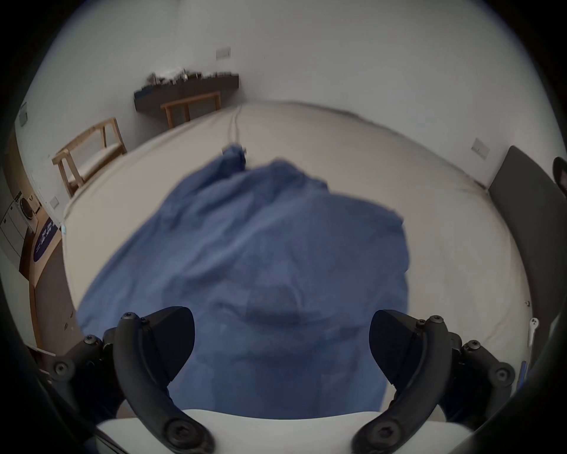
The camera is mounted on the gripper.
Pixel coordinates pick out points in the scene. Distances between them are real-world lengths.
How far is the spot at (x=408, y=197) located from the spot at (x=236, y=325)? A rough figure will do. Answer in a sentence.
The actual distance between the spot at (x=408, y=197) and the spot at (x=236, y=325) is close to 45 centimeters.
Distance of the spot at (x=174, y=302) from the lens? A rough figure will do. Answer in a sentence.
The range from the camera to the spot at (x=174, y=302) is 15 centimeters.
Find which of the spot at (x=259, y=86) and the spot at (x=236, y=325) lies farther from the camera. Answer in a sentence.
In terms of distance to the camera, between the spot at (x=259, y=86) and the spot at (x=236, y=325) the larger belongs to the spot at (x=259, y=86).
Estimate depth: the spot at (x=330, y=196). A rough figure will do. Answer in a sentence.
The distance from the camera to the spot at (x=330, y=196) is 24 centimeters.
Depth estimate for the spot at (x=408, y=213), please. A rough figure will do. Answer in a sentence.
The distance from the camera to the spot at (x=408, y=213) is 31 centimeters.
